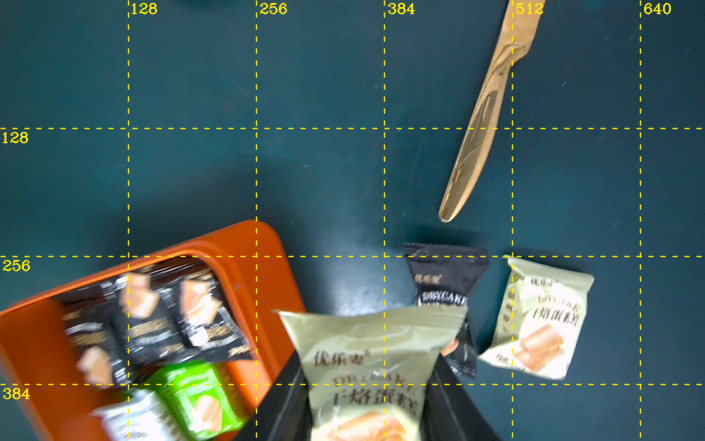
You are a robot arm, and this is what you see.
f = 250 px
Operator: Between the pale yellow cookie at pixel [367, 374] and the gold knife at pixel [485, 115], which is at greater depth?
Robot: the gold knife
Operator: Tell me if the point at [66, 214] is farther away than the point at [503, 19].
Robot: yes
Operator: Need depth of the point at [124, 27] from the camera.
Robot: 18.6 centimetres
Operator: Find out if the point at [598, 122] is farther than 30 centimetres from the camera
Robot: no
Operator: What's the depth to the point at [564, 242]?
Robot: 16.8 centimetres
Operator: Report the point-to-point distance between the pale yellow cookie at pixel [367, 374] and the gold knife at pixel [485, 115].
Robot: 15.8 centimetres
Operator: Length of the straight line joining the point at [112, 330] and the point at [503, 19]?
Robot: 33.8 centimetres
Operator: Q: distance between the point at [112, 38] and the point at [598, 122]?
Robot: 34.8 centimetres
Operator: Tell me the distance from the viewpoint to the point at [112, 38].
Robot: 18.8 centimetres
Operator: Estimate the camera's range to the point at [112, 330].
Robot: 18.6 centimetres
